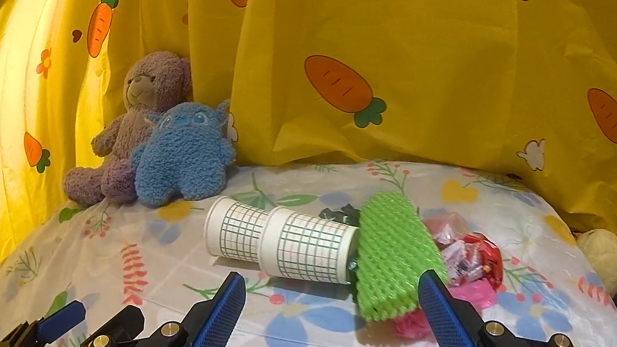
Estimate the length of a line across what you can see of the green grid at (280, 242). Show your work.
Actual size ≈ 6.3 cm
Edges: (275, 276), (286, 207)
Size in the image = √((286 − 275)² + (276 − 207)²) = 70 px
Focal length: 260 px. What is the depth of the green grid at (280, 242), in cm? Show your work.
Distance from the camera = focal length × actual size / size in the image = 260 × 6.3 / 70 = 23.4 cm
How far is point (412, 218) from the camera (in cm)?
19.7
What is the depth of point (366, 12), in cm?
34.3
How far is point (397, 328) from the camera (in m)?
0.187
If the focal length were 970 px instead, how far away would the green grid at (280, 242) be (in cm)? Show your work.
Distance from the camera = focal length × actual size / size in the image = 970 × 6.3 / 70 = 87.3 cm
